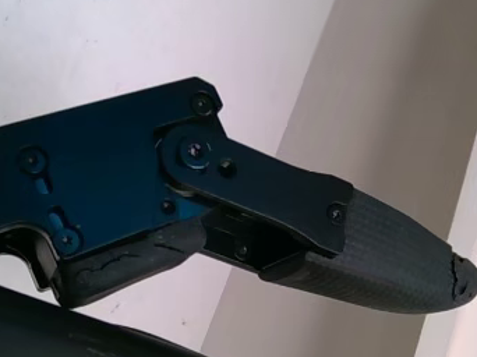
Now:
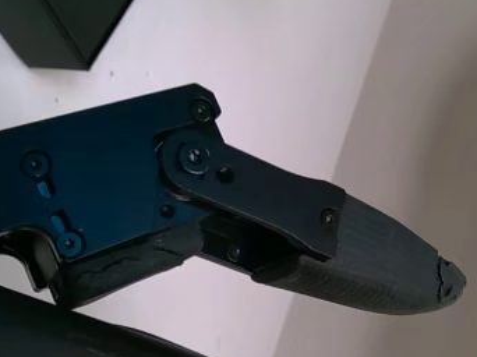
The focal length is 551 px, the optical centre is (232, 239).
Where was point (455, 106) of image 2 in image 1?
[439, 6]
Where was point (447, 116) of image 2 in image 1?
[429, 16]
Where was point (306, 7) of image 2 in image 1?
out of view
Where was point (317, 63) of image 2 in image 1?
out of view
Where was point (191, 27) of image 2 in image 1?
out of view
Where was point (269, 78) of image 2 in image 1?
out of view
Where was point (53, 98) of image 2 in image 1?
out of view
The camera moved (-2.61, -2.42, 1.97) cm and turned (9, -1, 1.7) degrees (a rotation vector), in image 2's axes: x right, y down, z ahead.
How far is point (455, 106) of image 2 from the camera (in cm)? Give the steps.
Match in image 1: (439, 6)
Lens distortion: small
Corrected for the turn = (439, 6) rotated by (-9, 1, -1.7) degrees = (433, 96)
Parallax in x = 433 − 455 = -22 px
Pixels from centre = 433 − 232 = 201 px
Depth = (focal length × move right − pixels from centre × move ahead) ÷ parallax = (551 × (-2.61) − 201 × 1.97) ÷ (-22) = (-1438.11 − 395.97) ÷ (-22) = -1834.08 ÷ (-22) = 83.4 cm
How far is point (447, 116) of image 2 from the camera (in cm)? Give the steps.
Match in image 1: (429, 16)
Lens distortion: small
Corrected for the turn = (429, 16) rotated by (-9, 1, -1.7) degrees = (425, 105)
Parallax in x = 425 − 447 = -22 px
Pixels from centre = 425 − 232 = 193 px
Depth = (focal length × move right − pixels from centre × move ahead) ÷ parallax = (551 × (-2.61) − 193 × 1.97) ÷ (-22) = (-1438.11 − 380.21) ÷ (-22) = -1818.32 ÷ (-22) = 82.7 cm
